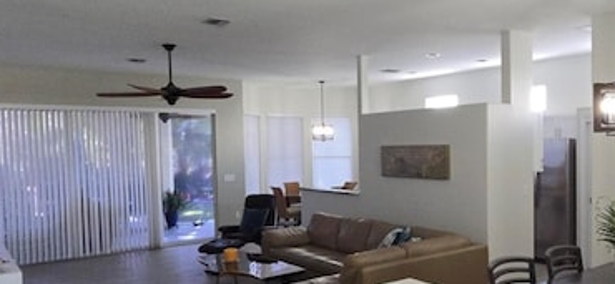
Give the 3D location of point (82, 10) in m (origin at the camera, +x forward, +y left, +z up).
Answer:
(4.76, 1.76, 1.03)

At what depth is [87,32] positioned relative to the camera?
221 inches

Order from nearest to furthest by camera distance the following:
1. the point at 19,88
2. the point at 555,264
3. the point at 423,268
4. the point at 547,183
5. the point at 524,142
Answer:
the point at 555,264, the point at 423,268, the point at 524,142, the point at 547,183, the point at 19,88

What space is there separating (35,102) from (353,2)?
18.0 feet

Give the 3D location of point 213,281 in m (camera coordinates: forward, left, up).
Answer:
(6.63, 1.06, -1.62)

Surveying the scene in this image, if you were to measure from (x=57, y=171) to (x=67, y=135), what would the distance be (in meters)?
0.53

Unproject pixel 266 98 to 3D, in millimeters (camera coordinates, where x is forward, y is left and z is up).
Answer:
(10564, 715, 789)

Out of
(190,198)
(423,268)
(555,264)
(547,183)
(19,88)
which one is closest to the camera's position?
(555,264)

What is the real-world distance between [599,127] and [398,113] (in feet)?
11.3

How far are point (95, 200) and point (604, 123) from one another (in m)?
7.35

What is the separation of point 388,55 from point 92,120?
443 centimetres

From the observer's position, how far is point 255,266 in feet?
20.2

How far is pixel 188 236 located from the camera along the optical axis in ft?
31.3

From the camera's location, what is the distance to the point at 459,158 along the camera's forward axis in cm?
559

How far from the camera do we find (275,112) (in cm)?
1065

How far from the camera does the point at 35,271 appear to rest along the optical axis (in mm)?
7700

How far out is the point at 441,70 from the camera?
8466 millimetres

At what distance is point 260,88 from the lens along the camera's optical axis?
10.5 metres

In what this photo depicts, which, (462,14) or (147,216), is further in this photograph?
(147,216)

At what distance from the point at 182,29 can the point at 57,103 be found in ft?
12.0

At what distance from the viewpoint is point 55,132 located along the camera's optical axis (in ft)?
27.3

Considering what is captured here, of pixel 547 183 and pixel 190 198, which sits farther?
pixel 190 198

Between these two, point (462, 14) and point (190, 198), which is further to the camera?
point (190, 198)
